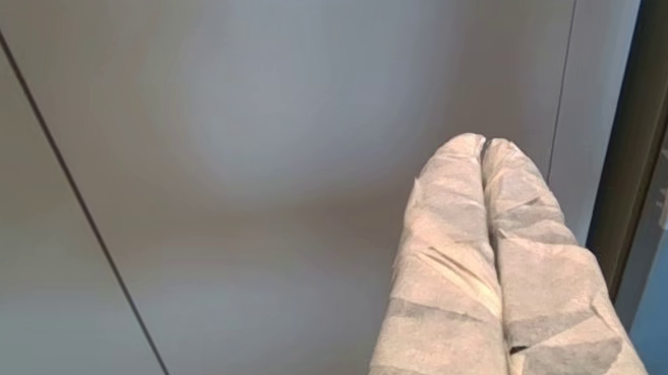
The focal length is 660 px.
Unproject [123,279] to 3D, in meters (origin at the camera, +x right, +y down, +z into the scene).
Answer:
(-0.203, 0.090, 0.681)

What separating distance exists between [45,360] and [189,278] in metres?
0.185

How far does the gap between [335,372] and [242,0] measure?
52.6 centimetres

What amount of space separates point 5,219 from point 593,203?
23.54 inches

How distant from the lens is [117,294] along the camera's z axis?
69.3cm

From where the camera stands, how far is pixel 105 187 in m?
0.600

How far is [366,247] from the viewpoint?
717 millimetres

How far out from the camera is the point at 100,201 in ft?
1.999

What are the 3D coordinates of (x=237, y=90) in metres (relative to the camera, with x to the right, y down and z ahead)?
(-0.077, -0.079, 0.559)

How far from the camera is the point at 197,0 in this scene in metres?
0.500

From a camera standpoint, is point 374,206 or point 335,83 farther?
point 374,206

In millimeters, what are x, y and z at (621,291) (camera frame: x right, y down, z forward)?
(356, 128, 784)

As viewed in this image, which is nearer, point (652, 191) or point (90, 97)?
point (90, 97)

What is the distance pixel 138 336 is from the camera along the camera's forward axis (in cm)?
74.4

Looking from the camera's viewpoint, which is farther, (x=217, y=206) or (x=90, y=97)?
(x=217, y=206)

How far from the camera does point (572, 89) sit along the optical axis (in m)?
0.628

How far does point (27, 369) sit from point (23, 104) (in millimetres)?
343

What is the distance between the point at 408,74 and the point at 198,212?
23.3 cm

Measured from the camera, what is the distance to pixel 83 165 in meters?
0.580

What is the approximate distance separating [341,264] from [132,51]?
320 millimetres

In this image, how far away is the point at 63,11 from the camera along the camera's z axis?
489 mm
